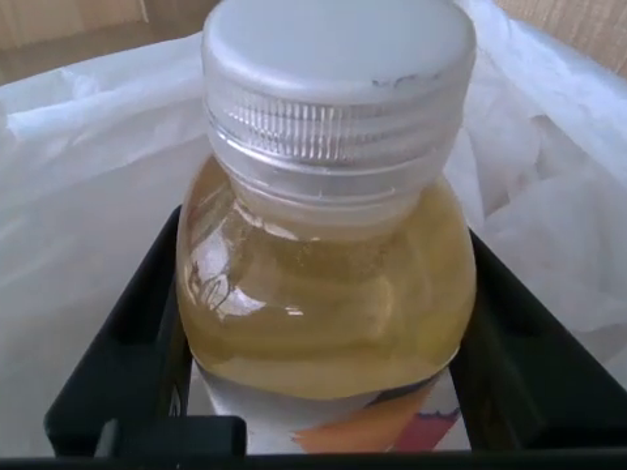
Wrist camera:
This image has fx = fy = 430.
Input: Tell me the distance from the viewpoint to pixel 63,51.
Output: 53.2 cm
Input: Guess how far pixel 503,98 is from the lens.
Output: 20.1 cm
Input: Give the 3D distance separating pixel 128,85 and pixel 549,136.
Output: 18.5 cm
